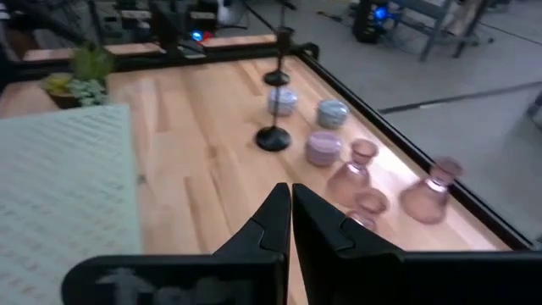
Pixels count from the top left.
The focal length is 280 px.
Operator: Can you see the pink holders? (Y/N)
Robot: Y
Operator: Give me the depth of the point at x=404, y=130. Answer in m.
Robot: roughly 2.05 m
